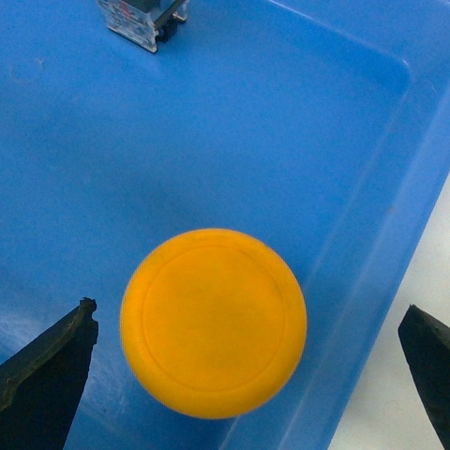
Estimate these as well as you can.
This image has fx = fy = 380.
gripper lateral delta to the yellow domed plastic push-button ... Left 0.9 cm
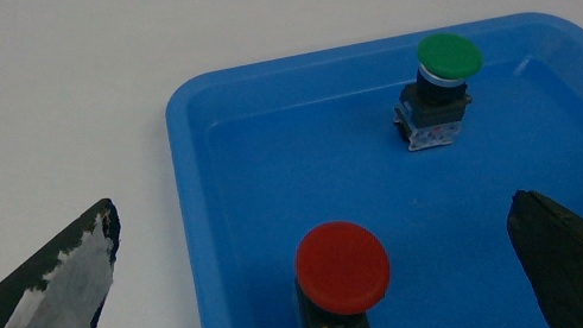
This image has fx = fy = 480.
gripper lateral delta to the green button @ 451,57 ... Right 9.3 cm
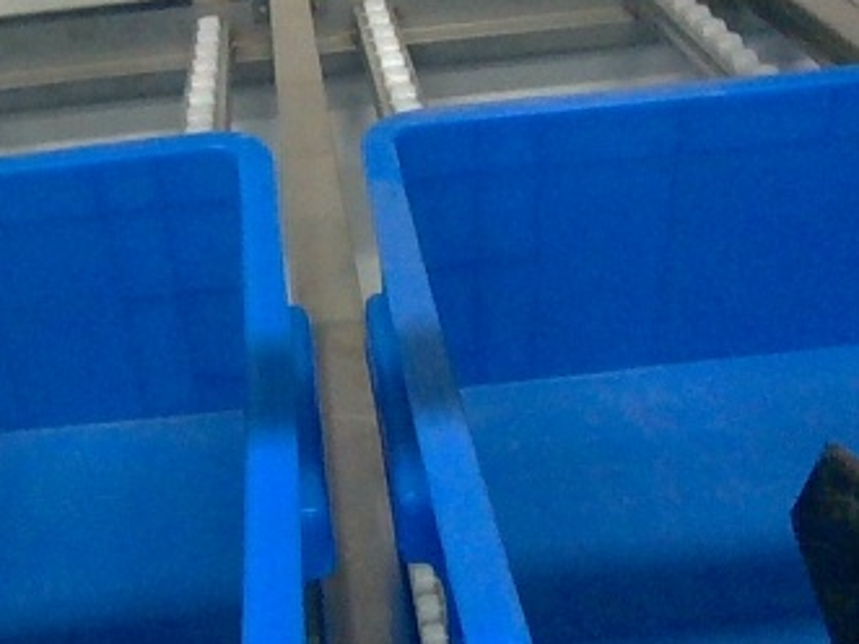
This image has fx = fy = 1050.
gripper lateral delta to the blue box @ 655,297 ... Right 16.9 cm
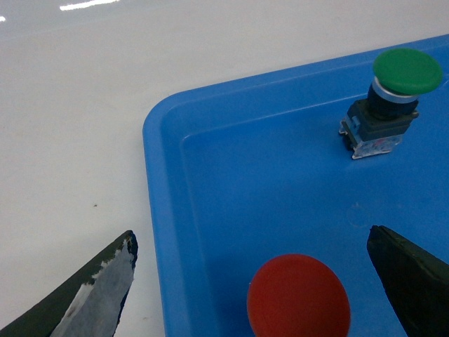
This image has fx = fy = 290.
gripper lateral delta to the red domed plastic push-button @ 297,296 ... Right 1.5 cm
